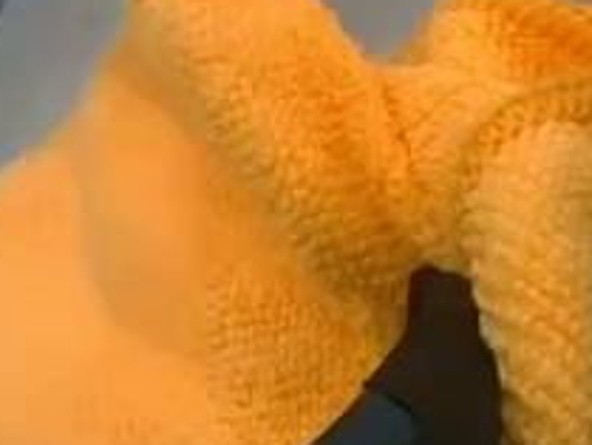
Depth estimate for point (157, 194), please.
I'd say 13.1 centimeters.
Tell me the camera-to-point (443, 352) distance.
Roughly 8.1 centimeters.
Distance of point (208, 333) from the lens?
12.2 centimeters, roughly.
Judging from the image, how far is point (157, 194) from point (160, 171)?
About 0.3 centimeters apart.
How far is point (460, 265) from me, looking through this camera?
It's roughly 10.2 centimeters from the lens.
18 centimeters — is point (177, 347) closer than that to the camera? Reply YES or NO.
YES
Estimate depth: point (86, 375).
The depth is 13.2 centimeters.
